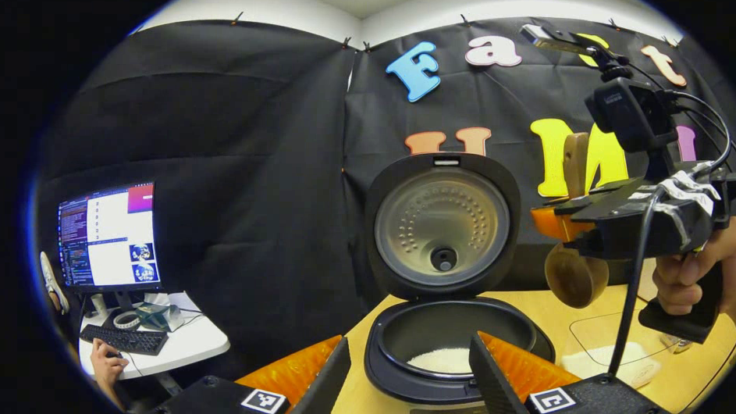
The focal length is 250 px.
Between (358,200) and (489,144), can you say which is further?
(358,200)

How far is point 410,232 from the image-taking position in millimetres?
352

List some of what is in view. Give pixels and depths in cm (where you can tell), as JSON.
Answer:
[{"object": "monitor", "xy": [108, 237]}, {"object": "black rice cooker", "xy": [424, 412], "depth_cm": 14.6}, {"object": "wooden spoon", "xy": [575, 276]}, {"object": "small white desk", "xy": [175, 342]}]

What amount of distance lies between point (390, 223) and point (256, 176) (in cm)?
63.7

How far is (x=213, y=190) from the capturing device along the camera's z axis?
0.702 meters

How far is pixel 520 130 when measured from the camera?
655 millimetres

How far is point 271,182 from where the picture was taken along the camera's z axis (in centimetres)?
83.3

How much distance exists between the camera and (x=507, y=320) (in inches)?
10.27

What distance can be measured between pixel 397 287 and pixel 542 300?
19.55 inches

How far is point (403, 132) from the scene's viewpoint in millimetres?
906

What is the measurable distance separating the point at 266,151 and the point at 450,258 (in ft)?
2.479

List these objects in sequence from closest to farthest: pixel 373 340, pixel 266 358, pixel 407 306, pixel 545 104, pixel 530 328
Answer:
1. pixel 530 328
2. pixel 373 340
3. pixel 407 306
4. pixel 545 104
5. pixel 266 358

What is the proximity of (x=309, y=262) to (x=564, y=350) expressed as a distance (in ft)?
2.797

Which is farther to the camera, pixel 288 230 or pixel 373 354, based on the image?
pixel 288 230

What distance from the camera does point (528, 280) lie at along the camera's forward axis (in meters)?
0.625

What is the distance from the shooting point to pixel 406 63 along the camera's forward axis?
2.998 feet

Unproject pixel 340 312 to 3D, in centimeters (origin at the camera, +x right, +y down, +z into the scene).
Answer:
(-12.8, 48.4, 93.7)

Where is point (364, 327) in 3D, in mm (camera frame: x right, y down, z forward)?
(-19, 330, 539)
